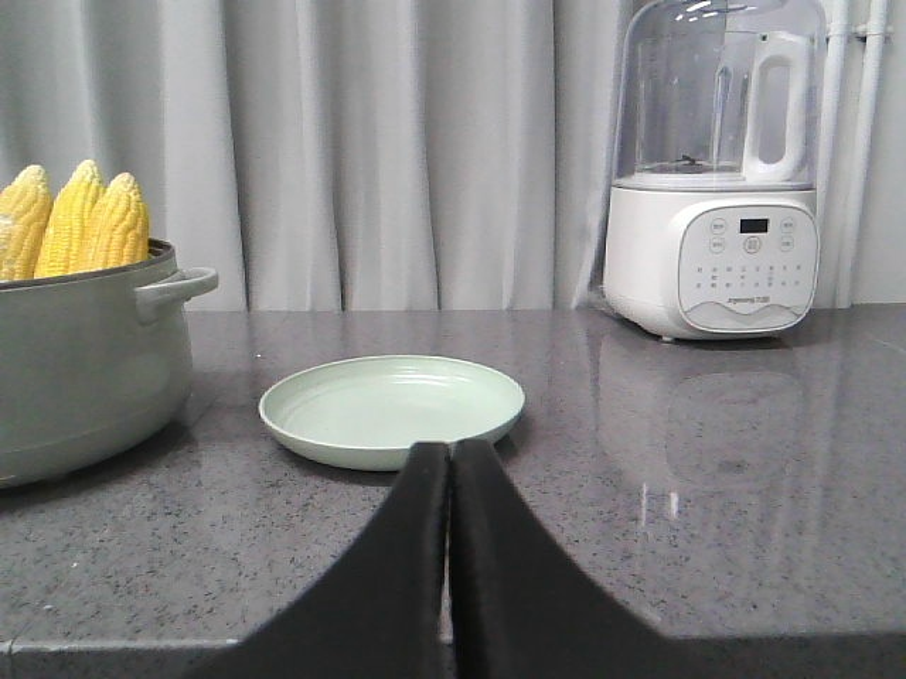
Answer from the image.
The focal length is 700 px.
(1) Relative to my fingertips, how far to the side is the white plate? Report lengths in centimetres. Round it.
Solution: Left: 7 centimetres.
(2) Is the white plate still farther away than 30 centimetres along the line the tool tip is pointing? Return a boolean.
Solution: True
